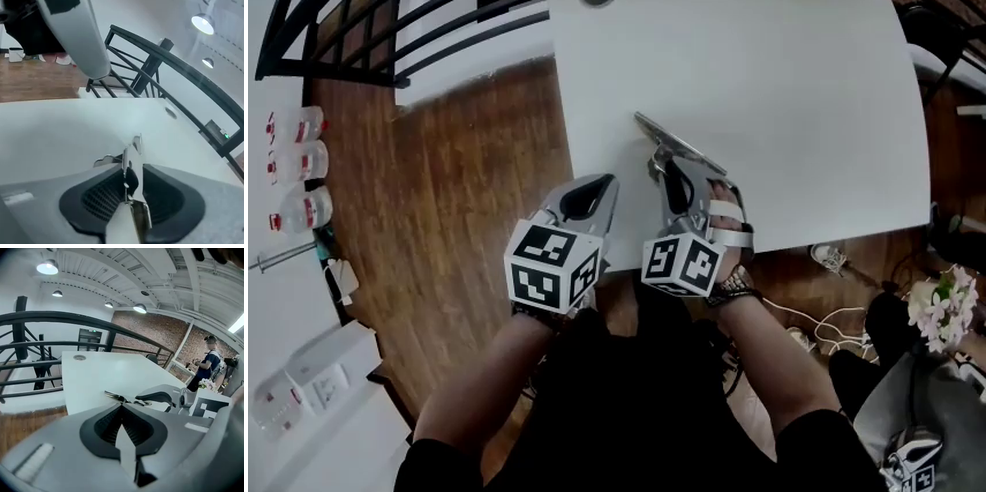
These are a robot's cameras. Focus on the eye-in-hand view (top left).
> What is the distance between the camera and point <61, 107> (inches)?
Around 6.7 in.
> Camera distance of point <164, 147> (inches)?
Around 8.8 in.
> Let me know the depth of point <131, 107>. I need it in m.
Around 0.279 m.
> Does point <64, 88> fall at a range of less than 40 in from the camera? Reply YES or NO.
NO.
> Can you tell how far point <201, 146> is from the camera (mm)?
Around 323 mm.
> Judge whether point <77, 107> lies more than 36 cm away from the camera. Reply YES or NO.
NO.
